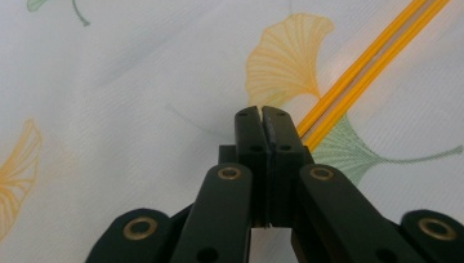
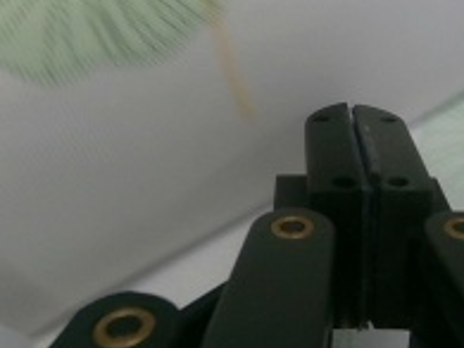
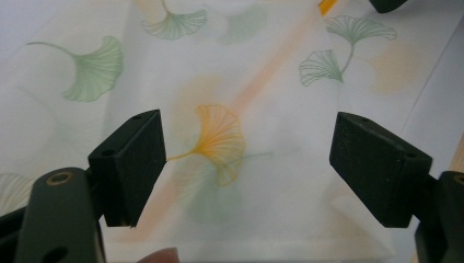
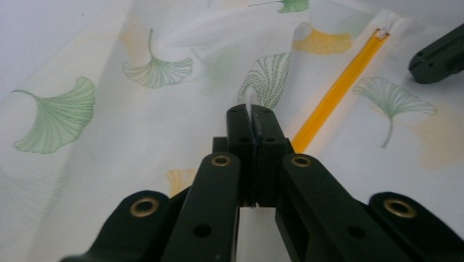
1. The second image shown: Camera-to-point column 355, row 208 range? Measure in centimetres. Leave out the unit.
8.2
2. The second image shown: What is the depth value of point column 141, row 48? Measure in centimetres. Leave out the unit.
14.2
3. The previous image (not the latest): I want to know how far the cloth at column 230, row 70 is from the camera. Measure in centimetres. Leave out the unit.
17.8
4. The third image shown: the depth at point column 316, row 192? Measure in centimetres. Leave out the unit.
13.5
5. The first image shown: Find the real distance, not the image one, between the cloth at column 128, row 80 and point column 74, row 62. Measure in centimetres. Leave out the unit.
2.8
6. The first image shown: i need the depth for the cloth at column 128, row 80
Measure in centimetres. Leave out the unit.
12.6
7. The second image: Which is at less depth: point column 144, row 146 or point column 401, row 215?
point column 401, row 215
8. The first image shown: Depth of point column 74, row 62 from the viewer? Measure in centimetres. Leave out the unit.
13.0
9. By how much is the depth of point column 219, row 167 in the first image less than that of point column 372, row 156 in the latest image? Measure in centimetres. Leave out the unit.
7.8
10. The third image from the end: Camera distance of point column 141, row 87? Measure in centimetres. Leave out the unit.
13.9
